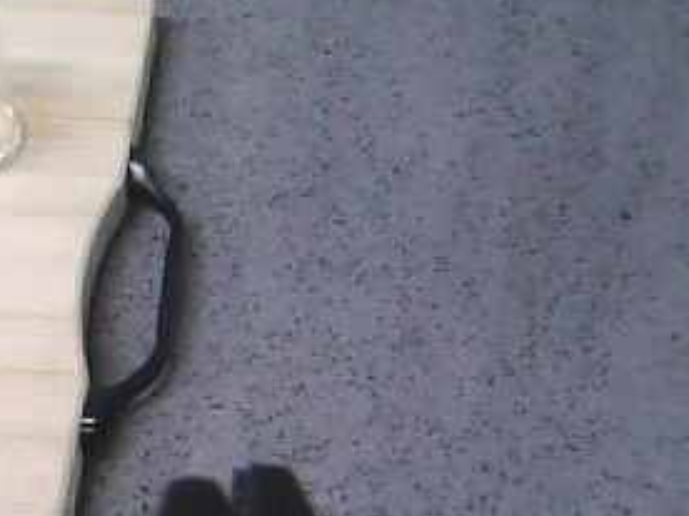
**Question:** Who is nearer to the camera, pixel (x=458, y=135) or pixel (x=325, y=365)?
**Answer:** pixel (x=325, y=365)

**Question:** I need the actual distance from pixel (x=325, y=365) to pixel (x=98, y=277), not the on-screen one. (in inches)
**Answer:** about 3.1 in

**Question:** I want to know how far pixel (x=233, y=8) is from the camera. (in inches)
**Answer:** about 18.7 in

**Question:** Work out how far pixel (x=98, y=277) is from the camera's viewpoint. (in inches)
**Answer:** about 15.2 in

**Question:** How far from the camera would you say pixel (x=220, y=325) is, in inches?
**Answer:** about 14.7 in

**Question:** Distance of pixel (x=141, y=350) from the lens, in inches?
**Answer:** about 14.4 in

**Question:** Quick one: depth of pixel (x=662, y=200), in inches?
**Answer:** about 16.5 in

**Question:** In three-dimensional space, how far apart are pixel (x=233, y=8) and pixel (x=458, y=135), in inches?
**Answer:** about 4.2 in

